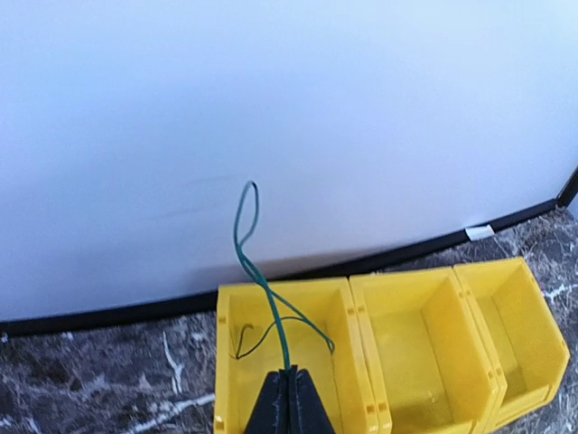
1. What's the 3D distance the yellow bin at (229, 380) to the white back wall at (289, 108)?
a. 450 mm
b. 216 mm
b
2. distance camera the yellow bin at (229, 380)
a. 77 mm
b. 46 mm
c. 218 mm
d. 130 mm
c
3. Given the white back wall at (289, 108) and pixel (292, 352), return the one farther from the camera.
a. pixel (292, 352)
b. the white back wall at (289, 108)
a
4. Distance, pixel (203, 198) to pixel (185, 141)?
a. 61 mm
b. 42 mm
a
5. What is the depth value of pixel (185, 141)?
a. 1815 mm
b. 450 mm
c. 904 mm
d. 224 mm
d
